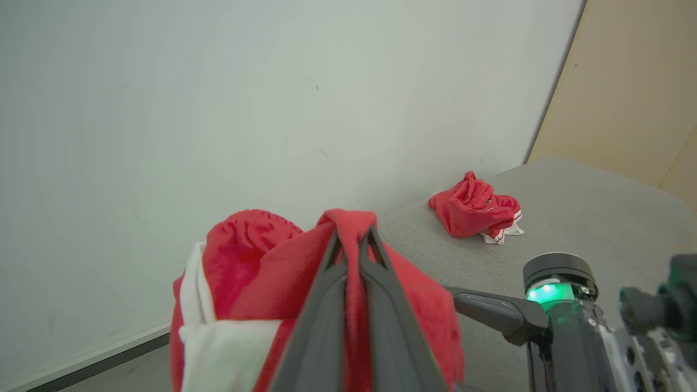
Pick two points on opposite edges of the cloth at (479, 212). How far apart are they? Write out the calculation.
Real size: about 15.6 cm
Edge pixels: (458, 183), (502, 244)
Size in pixels = sqrt((502 - 458)^2 + (244 - 183)^2) = 75 px
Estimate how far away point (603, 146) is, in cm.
103.7
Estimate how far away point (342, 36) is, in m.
0.610
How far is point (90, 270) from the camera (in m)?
0.503
